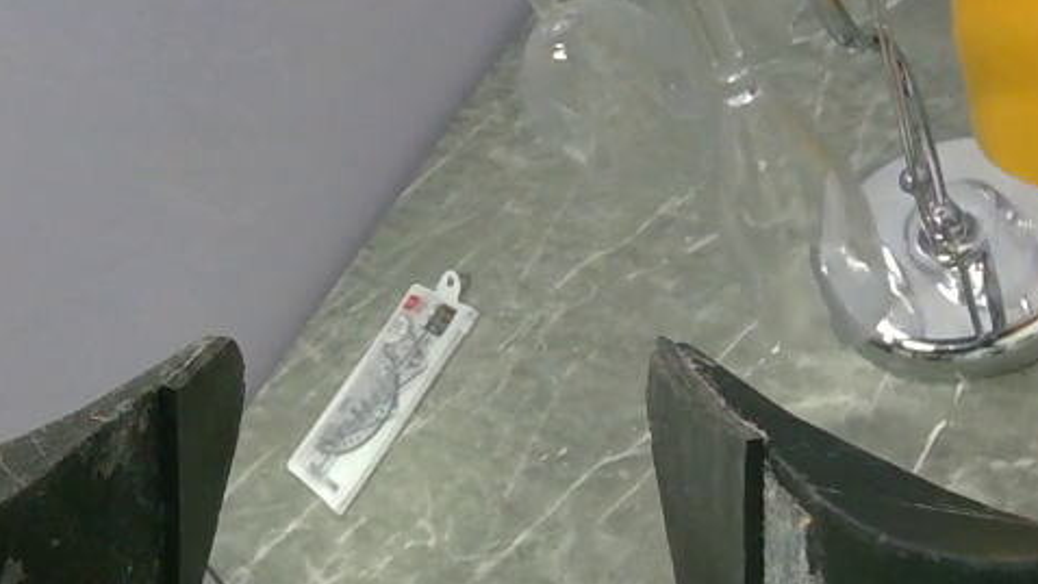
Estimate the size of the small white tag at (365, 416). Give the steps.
Actual size ≈ 18.9 cm
Edges: (313, 491), (459, 283)
Size in the image = √((459 − 313)² + (491 − 283)²) = 254 px
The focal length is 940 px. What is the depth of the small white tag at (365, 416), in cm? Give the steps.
Depth = focal length × actual size ÷ size in the image = 940 × 18.9 ÷ 254 = 69.9 cm
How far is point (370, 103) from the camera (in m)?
0.830
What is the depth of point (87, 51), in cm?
67.5
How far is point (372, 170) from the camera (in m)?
0.847
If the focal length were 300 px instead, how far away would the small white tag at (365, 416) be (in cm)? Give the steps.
Depth = focal length × actual size ÷ size in the image = 300 × 18.9 ÷ 254 = 22.3 cm
